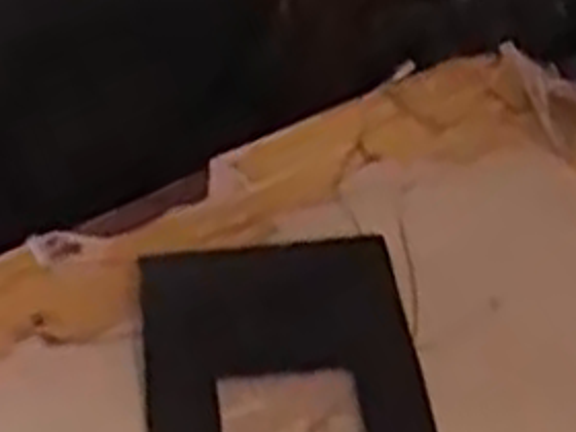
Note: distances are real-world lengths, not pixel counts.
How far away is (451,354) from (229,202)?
0.417 ft

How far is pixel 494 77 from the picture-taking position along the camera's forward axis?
0.62 metres

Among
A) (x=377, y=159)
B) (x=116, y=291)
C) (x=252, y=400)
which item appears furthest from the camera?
(x=377, y=159)

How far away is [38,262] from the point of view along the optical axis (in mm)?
513

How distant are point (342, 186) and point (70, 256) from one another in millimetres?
111

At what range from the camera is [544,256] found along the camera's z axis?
50.6 cm

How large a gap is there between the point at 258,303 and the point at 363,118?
123 millimetres

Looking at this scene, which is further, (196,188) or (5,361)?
(196,188)

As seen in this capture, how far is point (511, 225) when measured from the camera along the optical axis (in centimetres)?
52.0

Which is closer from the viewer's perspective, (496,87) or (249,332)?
(249,332)

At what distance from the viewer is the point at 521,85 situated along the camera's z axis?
617mm

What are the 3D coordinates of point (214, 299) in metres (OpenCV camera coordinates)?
(-0.026, 0.030, 0.506)

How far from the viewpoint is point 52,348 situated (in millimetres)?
476

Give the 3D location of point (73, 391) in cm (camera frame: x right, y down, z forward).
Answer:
(-7.2, 5.9, 46.7)

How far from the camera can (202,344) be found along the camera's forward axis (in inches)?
18.88

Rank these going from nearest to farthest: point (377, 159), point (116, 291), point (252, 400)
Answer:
point (252, 400) < point (116, 291) < point (377, 159)

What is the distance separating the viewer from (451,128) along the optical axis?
0.59m

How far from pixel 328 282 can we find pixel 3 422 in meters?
0.13

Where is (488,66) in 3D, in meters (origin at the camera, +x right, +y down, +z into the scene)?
(0.091, -0.068, 0.624)

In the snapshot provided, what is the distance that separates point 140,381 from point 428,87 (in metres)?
0.21

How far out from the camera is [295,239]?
53.5cm

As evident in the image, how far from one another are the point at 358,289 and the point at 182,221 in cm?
8.1
